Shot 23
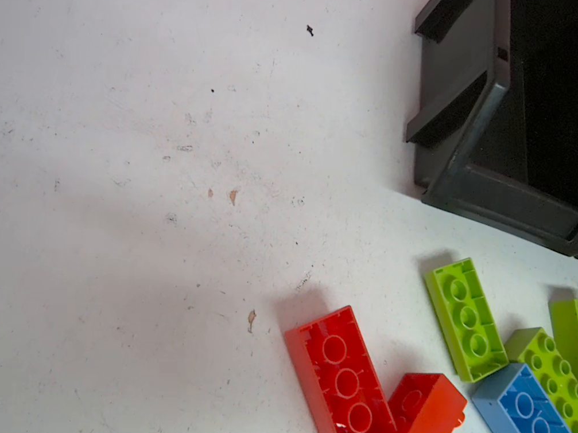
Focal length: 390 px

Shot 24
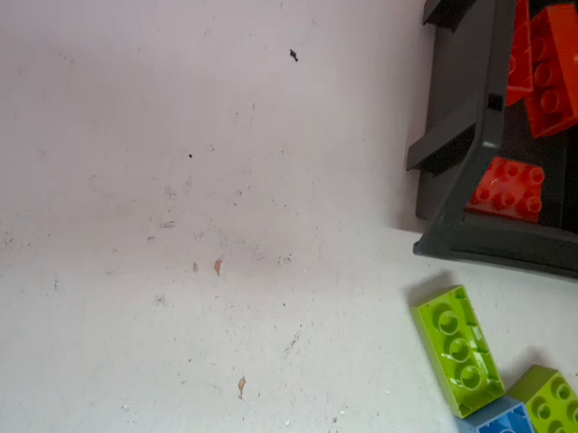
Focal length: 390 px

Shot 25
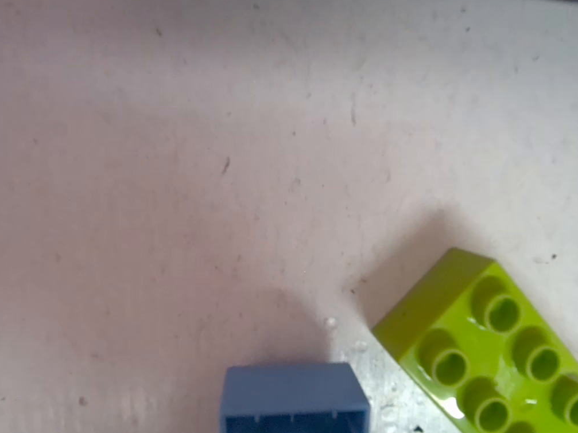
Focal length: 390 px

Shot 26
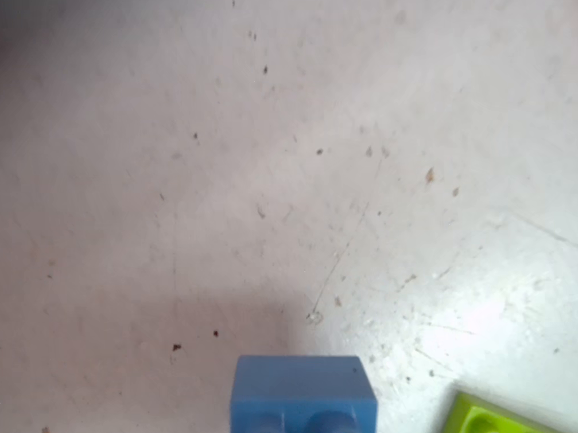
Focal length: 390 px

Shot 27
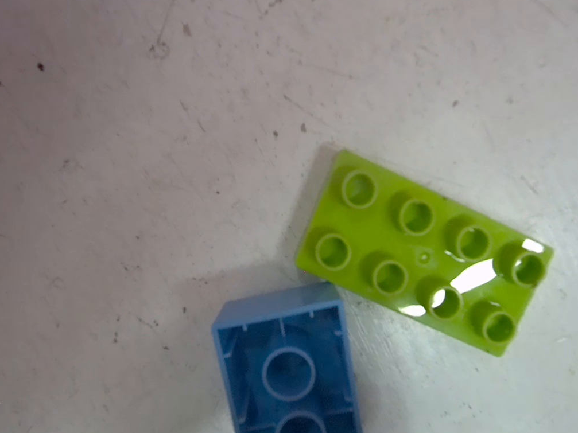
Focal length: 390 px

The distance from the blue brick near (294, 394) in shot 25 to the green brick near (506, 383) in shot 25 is 0.052 m.
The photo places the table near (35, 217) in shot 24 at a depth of 0.207 m.
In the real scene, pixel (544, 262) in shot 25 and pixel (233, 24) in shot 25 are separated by 0.101 m, point to point.
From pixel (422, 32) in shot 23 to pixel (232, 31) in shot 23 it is 0.147 m.
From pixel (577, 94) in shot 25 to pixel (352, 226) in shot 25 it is 0.067 m.
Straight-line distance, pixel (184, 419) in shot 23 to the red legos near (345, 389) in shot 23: 0.078 m.
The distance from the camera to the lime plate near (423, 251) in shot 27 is 0.101 m.
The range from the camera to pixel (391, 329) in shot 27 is 0.113 m.
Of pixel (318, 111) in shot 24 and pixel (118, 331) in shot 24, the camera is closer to pixel (118, 331) in shot 24.
